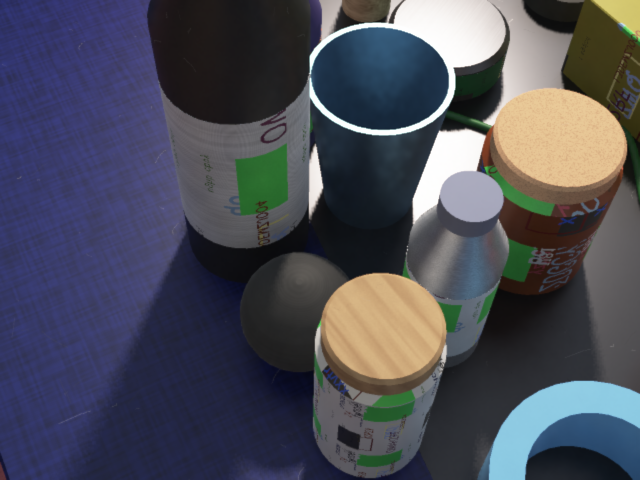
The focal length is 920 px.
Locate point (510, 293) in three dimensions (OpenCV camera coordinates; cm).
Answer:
(11.6, 3.3, 56.3)

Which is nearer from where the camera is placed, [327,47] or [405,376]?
[405,376]

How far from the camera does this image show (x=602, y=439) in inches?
19.50

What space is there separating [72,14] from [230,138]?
0.303m

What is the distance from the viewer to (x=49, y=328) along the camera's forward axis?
54.6 cm

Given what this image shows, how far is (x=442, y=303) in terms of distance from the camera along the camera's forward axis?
0.473m

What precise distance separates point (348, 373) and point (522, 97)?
0.197 meters

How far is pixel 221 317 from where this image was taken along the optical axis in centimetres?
55.2

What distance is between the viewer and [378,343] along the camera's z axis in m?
0.406

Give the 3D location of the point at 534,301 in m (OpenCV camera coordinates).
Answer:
(0.130, 0.037, 0.561)

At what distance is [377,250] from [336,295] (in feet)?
0.536

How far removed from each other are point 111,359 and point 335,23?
306 millimetres

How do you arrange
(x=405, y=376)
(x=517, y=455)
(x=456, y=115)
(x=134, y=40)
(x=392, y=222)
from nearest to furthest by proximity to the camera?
(x=405, y=376) → (x=517, y=455) → (x=392, y=222) → (x=456, y=115) → (x=134, y=40)

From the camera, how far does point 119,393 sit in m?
0.524

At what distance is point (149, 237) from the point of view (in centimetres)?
58.2

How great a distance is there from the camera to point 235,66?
40.7cm

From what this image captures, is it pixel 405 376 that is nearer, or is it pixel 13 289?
pixel 405 376
